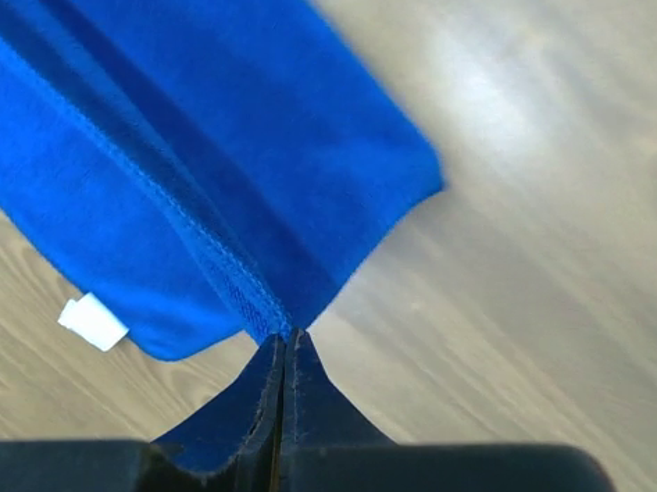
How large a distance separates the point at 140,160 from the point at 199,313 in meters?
0.073

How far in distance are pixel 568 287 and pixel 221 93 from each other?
160 millimetres

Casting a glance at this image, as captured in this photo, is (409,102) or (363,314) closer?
(409,102)

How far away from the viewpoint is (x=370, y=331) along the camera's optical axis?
0.243 metres

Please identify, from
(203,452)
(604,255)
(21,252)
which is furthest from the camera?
(21,252)

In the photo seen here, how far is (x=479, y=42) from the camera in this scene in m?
0.202

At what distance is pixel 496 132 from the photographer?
0.211 metres

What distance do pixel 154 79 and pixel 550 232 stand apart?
6.56 inches

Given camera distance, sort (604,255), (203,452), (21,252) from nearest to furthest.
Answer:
(203,452)
(604,255)
(21,252)

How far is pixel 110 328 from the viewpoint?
0.254 metres

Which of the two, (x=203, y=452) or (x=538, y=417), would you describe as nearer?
(x=203, y=452)

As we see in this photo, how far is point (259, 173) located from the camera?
0.220 metres

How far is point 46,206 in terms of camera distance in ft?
0.778

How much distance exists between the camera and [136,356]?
10.21 inches

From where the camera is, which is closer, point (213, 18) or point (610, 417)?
point (213, 18)

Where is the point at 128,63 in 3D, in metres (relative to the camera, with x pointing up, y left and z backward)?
(0.070, 0.077, -0.210)

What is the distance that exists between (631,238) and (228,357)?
0.179 m

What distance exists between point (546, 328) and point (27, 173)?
233 mm

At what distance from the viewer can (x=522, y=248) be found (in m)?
0.225

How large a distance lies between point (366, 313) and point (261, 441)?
16.8 cm

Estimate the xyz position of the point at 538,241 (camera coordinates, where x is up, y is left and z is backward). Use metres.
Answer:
(0.002, -0.084, -0.224)

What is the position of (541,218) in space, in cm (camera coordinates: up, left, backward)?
(1.0, -8.4, -22.1)

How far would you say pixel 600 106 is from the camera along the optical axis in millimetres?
205
